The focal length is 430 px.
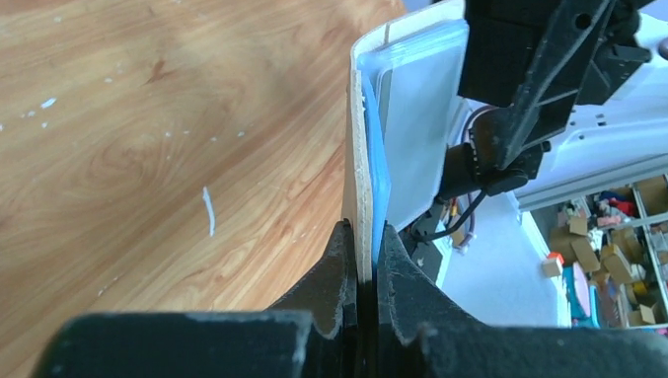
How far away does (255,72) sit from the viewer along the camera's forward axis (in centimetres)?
36.8

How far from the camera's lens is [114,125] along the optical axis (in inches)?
10.31

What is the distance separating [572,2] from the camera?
7.68 inches

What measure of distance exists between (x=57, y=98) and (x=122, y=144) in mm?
39

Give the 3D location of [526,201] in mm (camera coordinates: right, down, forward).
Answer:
(370, 25, 789)

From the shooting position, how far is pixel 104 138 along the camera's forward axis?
255 millimetres

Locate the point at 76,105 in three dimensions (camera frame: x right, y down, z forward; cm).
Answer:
(-14.3, -4.7, 24.9)

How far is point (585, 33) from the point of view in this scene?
194mm

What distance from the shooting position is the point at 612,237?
463.9cm

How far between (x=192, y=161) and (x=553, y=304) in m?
0.790

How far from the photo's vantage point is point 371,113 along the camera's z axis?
0.124 metres

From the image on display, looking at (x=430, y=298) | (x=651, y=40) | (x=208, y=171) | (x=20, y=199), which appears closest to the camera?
(x=430, y=298)

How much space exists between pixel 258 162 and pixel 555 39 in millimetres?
225

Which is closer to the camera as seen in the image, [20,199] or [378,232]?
[378,232]

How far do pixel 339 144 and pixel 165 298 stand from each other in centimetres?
23.0

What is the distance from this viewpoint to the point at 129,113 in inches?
10.66

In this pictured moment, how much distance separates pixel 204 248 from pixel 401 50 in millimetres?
199

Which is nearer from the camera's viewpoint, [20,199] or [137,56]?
[20,199]

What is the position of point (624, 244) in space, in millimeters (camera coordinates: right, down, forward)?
(3342, 641, 4613)

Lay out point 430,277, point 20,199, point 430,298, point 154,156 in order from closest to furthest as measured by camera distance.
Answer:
point 430,298
point 20,199
point 154,156
point 430,277

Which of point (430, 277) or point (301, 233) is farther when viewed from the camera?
point (430, 277)

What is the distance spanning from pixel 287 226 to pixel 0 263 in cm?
17.9

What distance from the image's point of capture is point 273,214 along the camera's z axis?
0.336 meters
